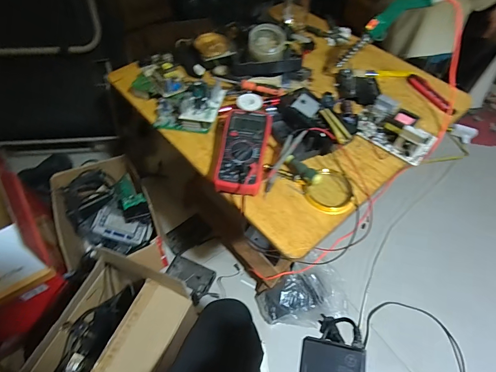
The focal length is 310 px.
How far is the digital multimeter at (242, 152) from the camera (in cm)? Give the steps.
Edge pixels: (248, 111), (233, 194)
Real size across the line of sight ≈ 16.3 cm
Size in the image = √((248 - 233)² + (194 - 111)²) = 84 px
Depth = focal length × real size / size in the image = 310 × 16.3 / 84 = 60.2 cm
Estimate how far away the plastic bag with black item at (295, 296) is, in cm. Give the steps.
Edge pixels: (260, 313), (342, 288)
Real size across the line of sight ≈ 26.7 cm
Size in the image = √((342 - 260)² + (313 - 288)²) = 86 px
Depth = focal length × real size / size in the image = 310 × 26.7 / 86 = 96.2 cm
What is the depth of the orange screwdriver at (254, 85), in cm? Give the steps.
Edge pixels: (213, 77), (286, 92)
Real size across the line of sight ≈ 17.4 cm
Size in the image = √((286 - 213)² + (92 - 77)²) = 75 px
Depth = focal length × real size / size in the image = 310 × 17.4 / 75 = 71.9 cm
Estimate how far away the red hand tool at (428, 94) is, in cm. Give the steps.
Edge pixels: (408, 75), (448, 108)
Real size across the line of sight ≈ 12.6 cm
Size in the image = √((448 - 408)² + (108 - 75)²) = 52 px
Depth = focal length × real size / size in the image = 310 × 12.6 / 52 = 75.1 cm
